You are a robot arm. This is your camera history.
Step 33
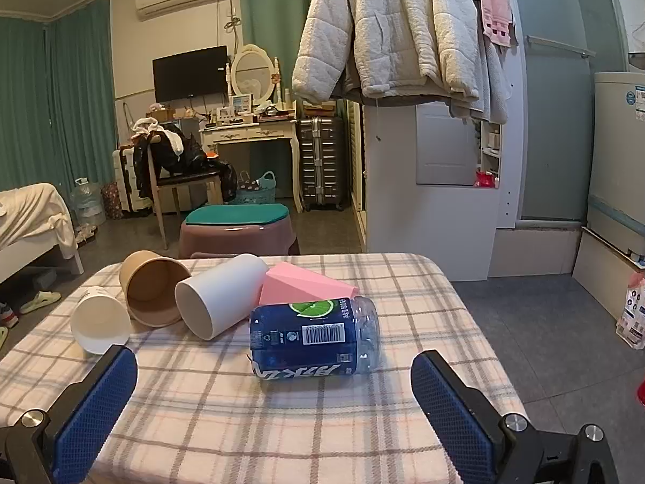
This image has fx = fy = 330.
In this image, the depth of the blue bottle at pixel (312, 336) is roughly 263 mm.
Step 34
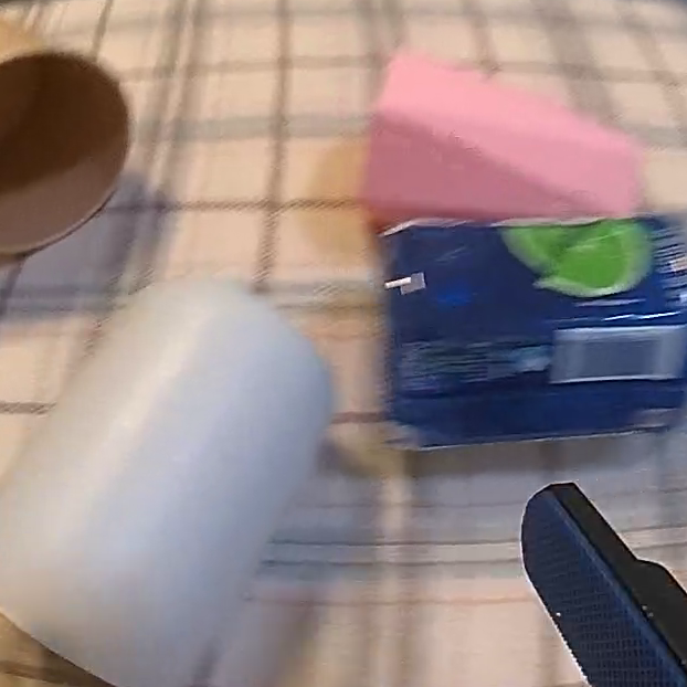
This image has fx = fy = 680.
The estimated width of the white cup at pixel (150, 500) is 64 mm.
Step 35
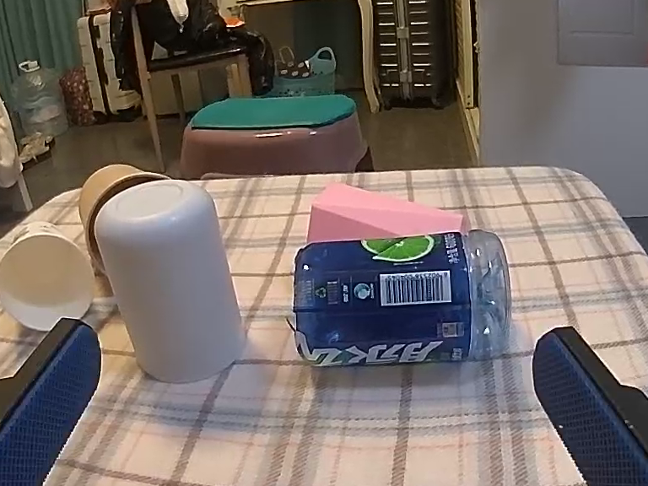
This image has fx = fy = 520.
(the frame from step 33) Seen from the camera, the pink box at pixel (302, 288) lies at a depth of 341 mm.
